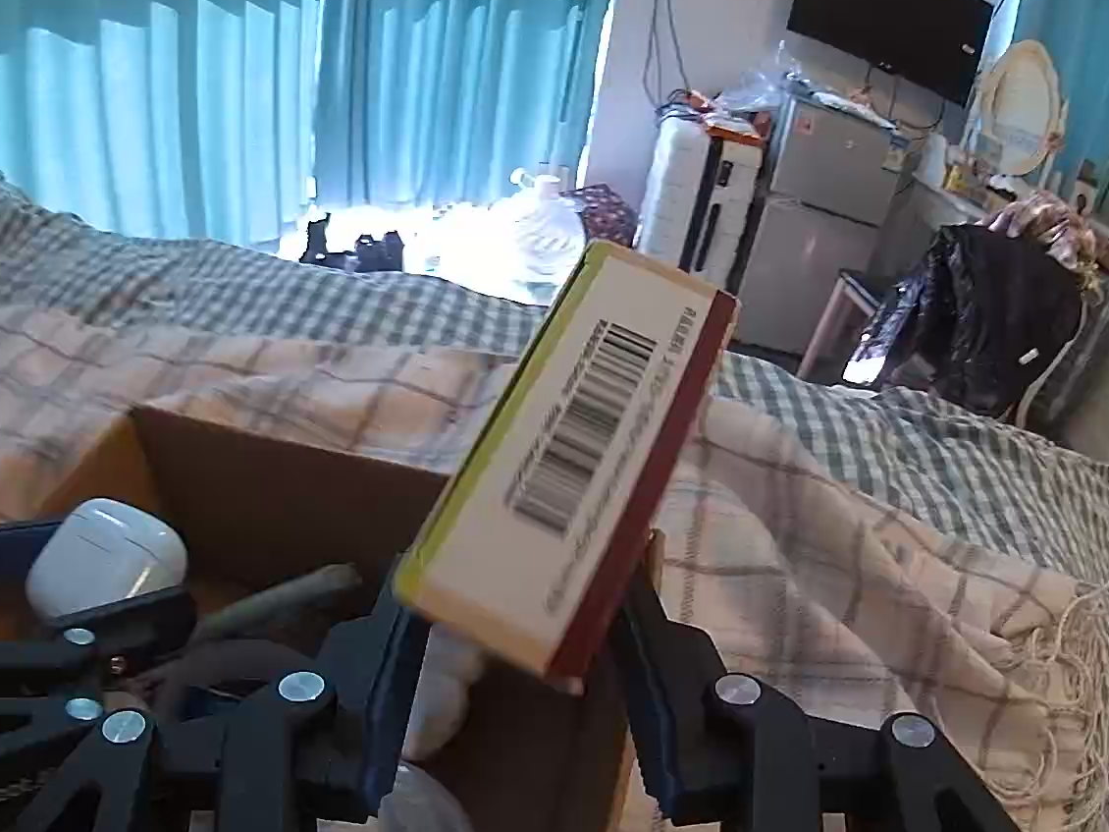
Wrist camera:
Question: how wide is the barcoded carton, more than 0.53 inches? Yes or no?
Answer: Yes.

Question: Depth to the barcoded carton, please. I need it in inches. Digits only.
Answer: 3.3

